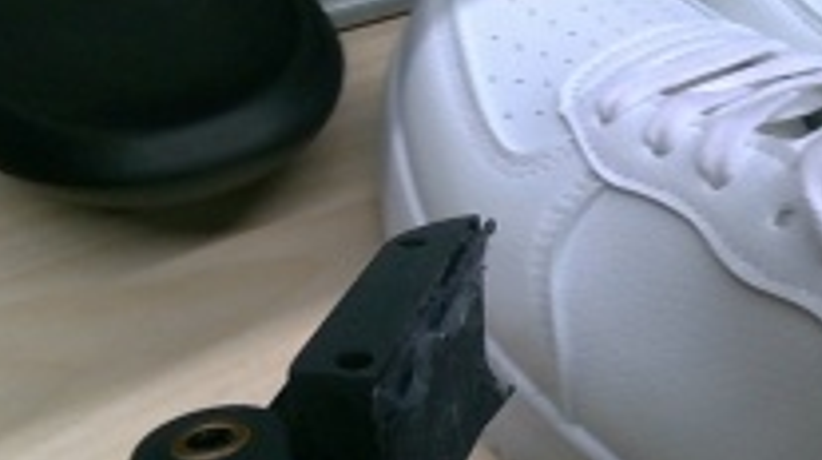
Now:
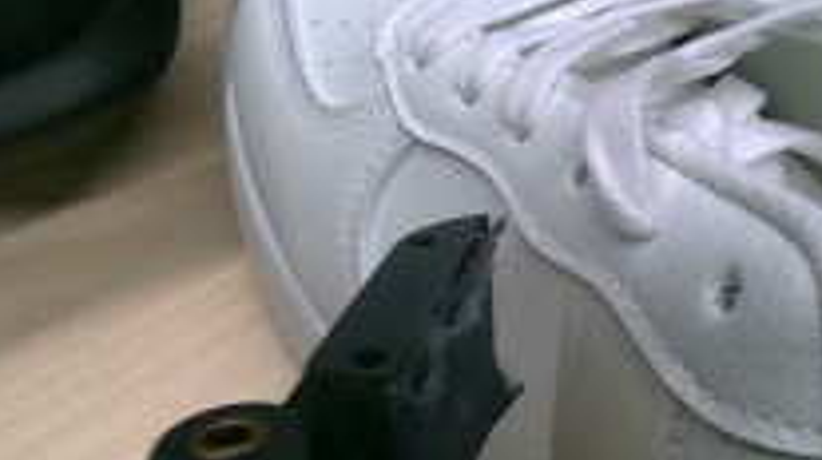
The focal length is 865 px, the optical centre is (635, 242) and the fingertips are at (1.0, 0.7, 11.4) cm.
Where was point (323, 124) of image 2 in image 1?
[509, 169]
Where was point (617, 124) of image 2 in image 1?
out of view
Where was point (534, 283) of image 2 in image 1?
[731, 307]
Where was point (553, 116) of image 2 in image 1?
[748, 169]
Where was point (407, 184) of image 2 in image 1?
[596, 223]
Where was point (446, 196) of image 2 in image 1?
[638, 234]
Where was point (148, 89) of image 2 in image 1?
[318, 130]
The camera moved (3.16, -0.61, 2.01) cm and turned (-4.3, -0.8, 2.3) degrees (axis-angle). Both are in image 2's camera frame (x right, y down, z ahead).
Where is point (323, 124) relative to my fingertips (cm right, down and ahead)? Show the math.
Same point in image 1: (509, 169)
Lens distortion: small
Corrected for the turn = (509, 169) rotated by (4.3, 0.8, -2.3) degrees = (516, 108)
Shift in x = 516 - 323 = 193 px
Pixels from centre = 516 - 635 = -119 px
Depth = (focal length × move right - pixels from centre × move ahead) / shift = (865 × 3.16 - (-119) × 2.01) / 193 = (2733.4 - (-239.19)) / 193 = 2972.59 / 193 = 15.4 cm
Right of the camera = (x - centre x) × depth / focal length = (323 - 635) × 15.4 / 865 = -5.6 cm
Down from the camera = (y - centre y) × depth / focal length = (124 - 242) × 15.4 / 865 = -2.1 cm
From the fingertips = (right, down, depth) - fingertips = (-5.6, -2.1, 15.4) - (1.0, 0.7, 11.4) = (-6.6, -2.8, 4.0) cm
Between the fingers? no
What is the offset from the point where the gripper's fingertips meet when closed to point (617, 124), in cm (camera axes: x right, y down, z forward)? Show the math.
Same point in image 1: out of view, so can't triangulate
Depth by eye ≈ 11.5 cm
Right of the camera = (x - centre x) × depth / focal length = (617 - 635) × 11.5 / 865 = -0.2 cm
Down from the camera = (y - centre y) × depth / focal length = (124 - 242) × 11.5 / 865 = -1.6 cm
From the fingertips = (right, down, depth) - fingertips = (-0.2, -1.6, 11.5) - (1.0, 0.7, 11.4) = (-1.2, -2.3, 0.1) cm
Between the fingers? no
